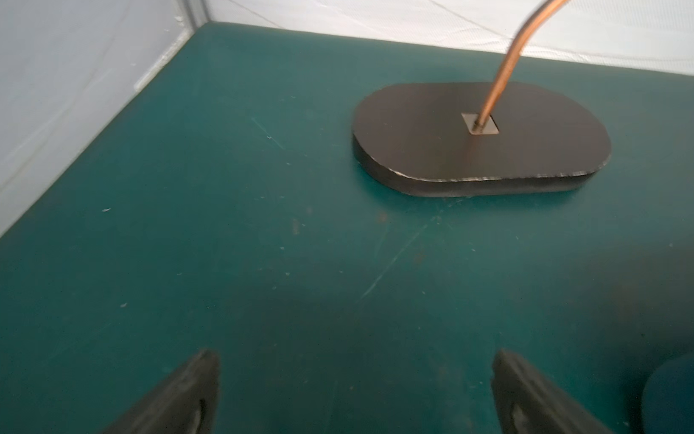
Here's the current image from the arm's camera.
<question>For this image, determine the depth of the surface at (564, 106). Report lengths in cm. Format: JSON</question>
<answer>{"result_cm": 24.3}</answer>
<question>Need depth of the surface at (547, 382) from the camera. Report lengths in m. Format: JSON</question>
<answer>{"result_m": 0.075}</answer>
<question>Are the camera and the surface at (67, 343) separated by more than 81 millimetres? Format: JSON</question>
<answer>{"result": true}</answer>
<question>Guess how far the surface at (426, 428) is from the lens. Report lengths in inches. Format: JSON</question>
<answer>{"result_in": 5.5}</answer>
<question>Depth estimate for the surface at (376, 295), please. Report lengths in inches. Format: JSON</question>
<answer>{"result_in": 6.9}</answer>
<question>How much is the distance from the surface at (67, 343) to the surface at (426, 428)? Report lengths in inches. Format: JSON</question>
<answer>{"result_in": 7.6}</answer>
